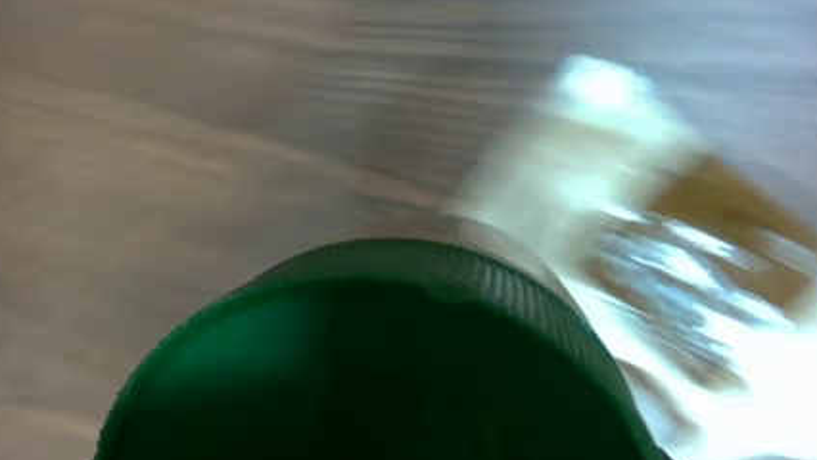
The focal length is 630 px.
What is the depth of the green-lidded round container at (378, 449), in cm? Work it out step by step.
True size ≈ 5.8 cm
Edges: (108, 422), (641, 422)
Size in pixels = 641 - 108 = 533 px
Distance = focal length · true size / size in pixels = 630 · 5.8 / 533 = 6.9 cm
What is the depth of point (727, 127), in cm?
21.9
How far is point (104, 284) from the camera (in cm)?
29.6
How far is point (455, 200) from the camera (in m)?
0.248
